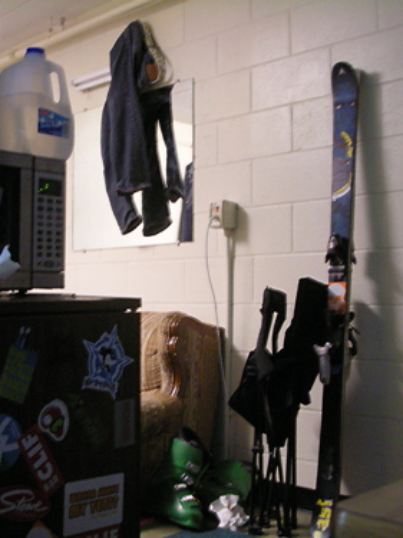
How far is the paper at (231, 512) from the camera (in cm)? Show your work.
Endpoints: (219, 496), (238, 530)
Actual size ~ 13.9 cm
Apparent size = sqrt((238 - 219)**2 + (530 - 496)**2) = 39 px
Focal length ~ 720 px
Distance = focal length * actual size / apparent size = 720 * 13.9 / 39 = 256.6 cm
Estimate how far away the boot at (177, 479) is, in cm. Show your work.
Endpoints: (183, 428), (181, 527)
Actual size ~ 36.6 cm
Apparent size = sqrt((183 - 181)**2 + (527 - 428)**2) = 99 px
Distance = focal length * actual size / apparent size = 720 * 36.6 / 99 = 266.2 cm
